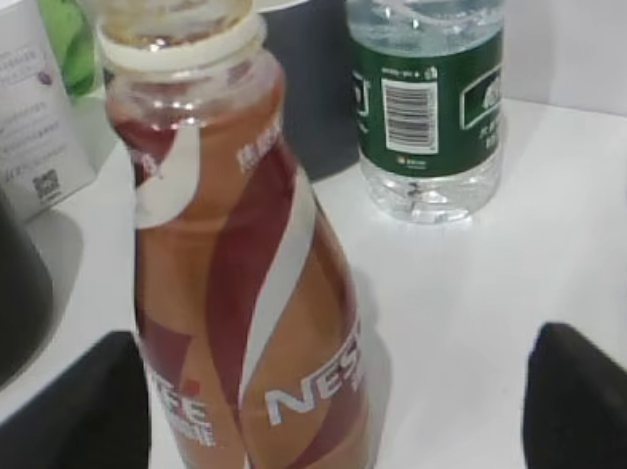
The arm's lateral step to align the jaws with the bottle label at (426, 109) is four centimetres to the right.
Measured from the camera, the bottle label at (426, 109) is twenty-nine centimetres away.
